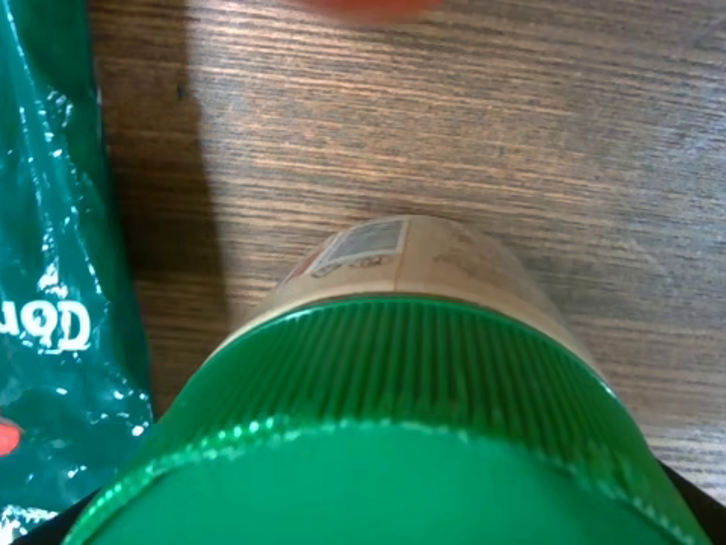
Operator: Relative to the camera, is the point at <227, 460> nearer than the point at <598, 202>?
Robot: Yep
Operator: Quick one: depth of the point at <162, 233>?
Robot: 12.2 cm
Operator: Given 8 cm, is the point at <117, 311> nearer the camera than that?
Robot: Nope
